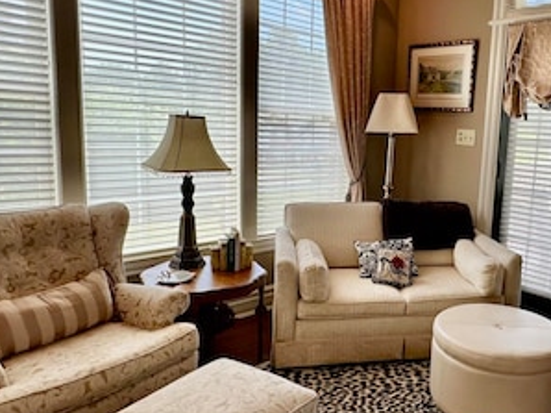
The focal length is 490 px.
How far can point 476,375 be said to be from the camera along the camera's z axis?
186cm

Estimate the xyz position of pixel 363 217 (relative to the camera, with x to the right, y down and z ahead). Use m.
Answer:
(0.60, 0.08, 3.16)

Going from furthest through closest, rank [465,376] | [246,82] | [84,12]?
1. [246,82]
2. [84,12]
3. [465,376]

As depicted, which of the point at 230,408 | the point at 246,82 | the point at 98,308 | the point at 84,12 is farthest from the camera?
the point at 246,82

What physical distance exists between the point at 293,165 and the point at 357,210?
0.67 metres

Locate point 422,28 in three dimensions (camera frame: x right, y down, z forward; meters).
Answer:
(1.18, -1.41, 3.69)

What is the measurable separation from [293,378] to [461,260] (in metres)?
1.21

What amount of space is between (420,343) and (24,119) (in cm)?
227

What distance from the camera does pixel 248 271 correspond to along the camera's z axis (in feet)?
8.67

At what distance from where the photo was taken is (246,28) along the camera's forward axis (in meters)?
3.22

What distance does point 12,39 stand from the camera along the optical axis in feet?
8.46

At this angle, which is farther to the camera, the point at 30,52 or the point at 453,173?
the point at 453,173

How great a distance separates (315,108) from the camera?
3.63 metres

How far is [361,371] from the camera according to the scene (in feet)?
8.53

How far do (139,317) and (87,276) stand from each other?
30cm

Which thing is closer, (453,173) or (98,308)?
(98,308)

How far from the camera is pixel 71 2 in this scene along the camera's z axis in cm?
265

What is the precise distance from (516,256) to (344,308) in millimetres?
1027

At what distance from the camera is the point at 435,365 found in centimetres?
207

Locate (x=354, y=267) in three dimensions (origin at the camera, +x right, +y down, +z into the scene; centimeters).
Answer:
(53, 39, 308)

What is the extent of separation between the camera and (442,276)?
281 cm

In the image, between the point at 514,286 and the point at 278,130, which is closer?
the point at 514,286

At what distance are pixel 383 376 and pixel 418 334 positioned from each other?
296mm
